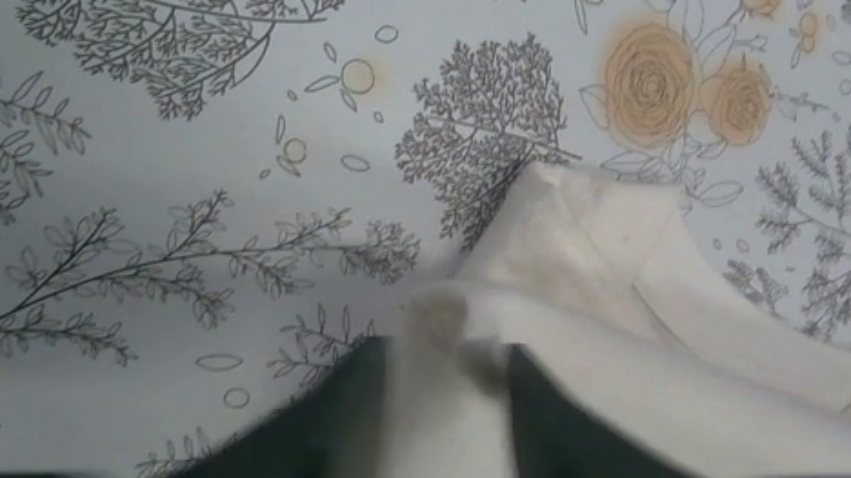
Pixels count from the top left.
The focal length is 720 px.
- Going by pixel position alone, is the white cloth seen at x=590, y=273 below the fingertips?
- no
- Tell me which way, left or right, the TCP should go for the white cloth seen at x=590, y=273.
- right
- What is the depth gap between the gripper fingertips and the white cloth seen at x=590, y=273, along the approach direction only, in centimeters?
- roughly 6.1cm
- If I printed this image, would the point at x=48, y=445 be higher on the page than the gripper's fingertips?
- no
